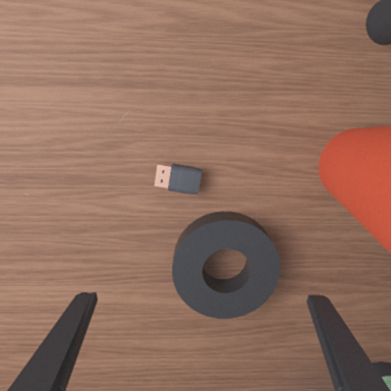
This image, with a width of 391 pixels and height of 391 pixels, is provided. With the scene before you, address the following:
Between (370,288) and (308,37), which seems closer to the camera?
(308,37)

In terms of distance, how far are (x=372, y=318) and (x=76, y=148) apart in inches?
9.72

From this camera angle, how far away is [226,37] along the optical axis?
205mm

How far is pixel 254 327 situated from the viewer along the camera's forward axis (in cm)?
25.8

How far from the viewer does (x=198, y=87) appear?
212mm

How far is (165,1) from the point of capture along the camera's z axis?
200mm

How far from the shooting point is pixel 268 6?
0.201 meters

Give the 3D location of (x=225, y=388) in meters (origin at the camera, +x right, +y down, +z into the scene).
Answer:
(0.024, 0.153, 0.272)

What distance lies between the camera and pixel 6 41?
20.5cm

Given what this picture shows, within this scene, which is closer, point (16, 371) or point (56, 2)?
point (56, 2)

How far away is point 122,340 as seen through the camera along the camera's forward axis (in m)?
0.259

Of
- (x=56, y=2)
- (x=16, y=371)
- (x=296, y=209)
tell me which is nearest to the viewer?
(x=56, y=2)

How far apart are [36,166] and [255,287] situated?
16.4 cm

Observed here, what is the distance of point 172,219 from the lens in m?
0.234

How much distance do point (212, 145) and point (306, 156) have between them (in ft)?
0.208

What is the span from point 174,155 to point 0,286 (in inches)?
6.06

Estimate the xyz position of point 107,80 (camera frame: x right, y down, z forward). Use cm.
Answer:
(-5.3, -7.0, 21.1)

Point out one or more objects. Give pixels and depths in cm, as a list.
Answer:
- plug (178, 178): 21.7 cm
- cup (387, 183): 13.2 cm
